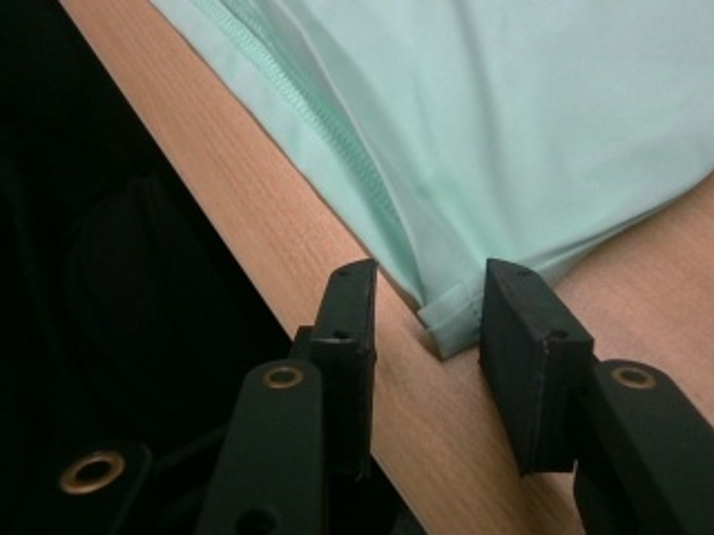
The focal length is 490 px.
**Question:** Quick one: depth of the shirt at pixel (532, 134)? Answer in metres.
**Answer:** 0.125 metres

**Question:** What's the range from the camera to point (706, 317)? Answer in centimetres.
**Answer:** 11.5 centimetres

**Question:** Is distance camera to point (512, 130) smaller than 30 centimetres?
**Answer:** Yep

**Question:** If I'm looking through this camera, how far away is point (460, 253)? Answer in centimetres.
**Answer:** 10.7 centimetres

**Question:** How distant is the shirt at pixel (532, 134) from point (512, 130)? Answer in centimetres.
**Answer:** 0.6 centimetres

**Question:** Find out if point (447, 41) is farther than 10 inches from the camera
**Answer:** Nope

